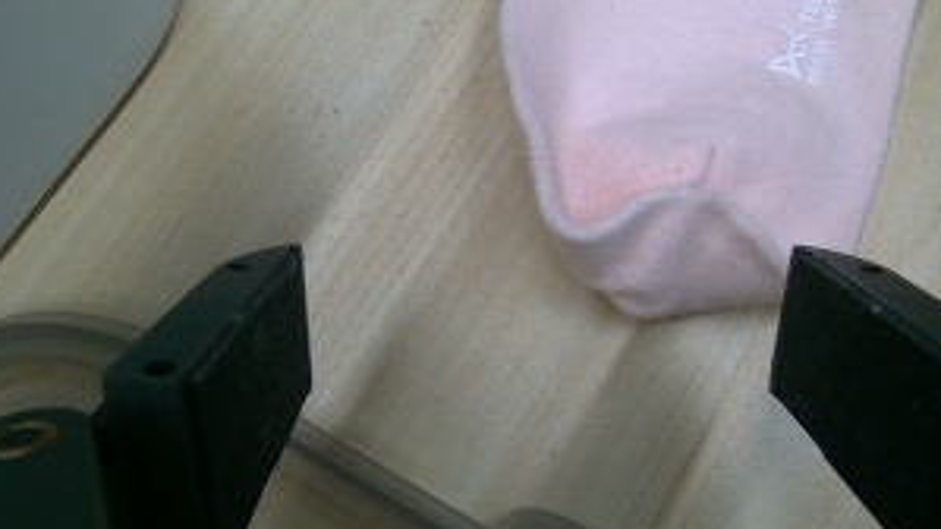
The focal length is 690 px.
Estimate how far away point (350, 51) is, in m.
0.133
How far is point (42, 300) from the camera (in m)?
0.120
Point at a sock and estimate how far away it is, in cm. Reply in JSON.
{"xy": [709, 86], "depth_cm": 13.5}
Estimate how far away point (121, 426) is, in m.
0.062
